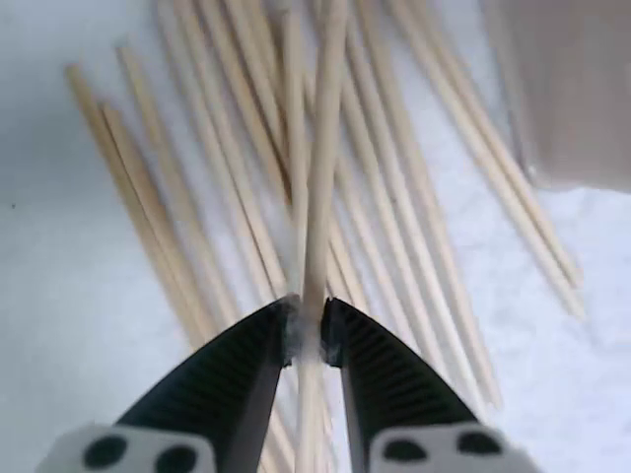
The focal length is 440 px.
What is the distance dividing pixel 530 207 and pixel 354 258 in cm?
8.3

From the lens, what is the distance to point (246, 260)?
0.190m

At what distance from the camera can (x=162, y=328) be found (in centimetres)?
19.1

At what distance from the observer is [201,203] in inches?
7.22

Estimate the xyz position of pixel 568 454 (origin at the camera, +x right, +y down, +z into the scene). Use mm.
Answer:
(126, 113, 231)

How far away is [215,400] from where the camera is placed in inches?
3.62

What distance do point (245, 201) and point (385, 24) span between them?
9.1 cm

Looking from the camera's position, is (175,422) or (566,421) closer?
(175,422)

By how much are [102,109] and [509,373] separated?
0.215 metres

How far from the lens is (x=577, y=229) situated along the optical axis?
20.9 cm

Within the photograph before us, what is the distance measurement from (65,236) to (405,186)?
0.461 feet

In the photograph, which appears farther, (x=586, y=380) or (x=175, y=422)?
(x=586, y=380)

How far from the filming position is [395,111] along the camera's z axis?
0.186 metres

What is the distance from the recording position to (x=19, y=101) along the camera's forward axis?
16.2 cm

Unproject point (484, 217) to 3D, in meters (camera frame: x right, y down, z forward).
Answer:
(0.073, -0.009, 0.202)

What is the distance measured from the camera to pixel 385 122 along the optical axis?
18.7 cm

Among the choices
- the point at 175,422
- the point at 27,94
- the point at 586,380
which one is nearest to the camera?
the point at 175,422

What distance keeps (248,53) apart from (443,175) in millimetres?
95

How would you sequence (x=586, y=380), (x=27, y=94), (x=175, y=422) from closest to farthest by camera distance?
(x=175, y=422) < (x=27, y=94) < (x=586, y=380)

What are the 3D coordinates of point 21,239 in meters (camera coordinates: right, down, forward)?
(-0.118, 0.001, 0.174)

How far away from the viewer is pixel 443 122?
0.191 m

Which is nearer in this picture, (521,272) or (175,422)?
(175,422)

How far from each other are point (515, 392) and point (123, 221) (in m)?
0.198
